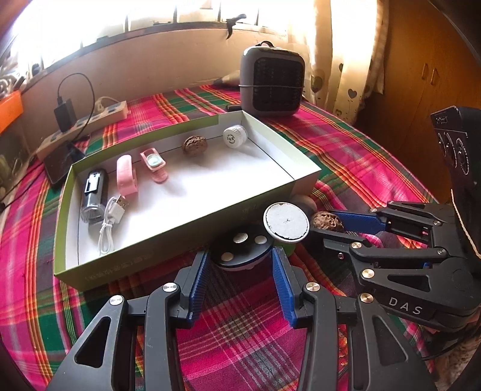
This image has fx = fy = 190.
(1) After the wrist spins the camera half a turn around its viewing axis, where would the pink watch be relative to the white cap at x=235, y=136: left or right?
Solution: right
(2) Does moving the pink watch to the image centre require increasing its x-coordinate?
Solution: yes
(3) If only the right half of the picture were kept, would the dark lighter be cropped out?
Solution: yes
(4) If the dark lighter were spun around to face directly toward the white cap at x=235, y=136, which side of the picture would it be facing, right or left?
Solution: right
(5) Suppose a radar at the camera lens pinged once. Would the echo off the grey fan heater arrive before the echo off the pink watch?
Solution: no
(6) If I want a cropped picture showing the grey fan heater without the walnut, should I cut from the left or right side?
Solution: left
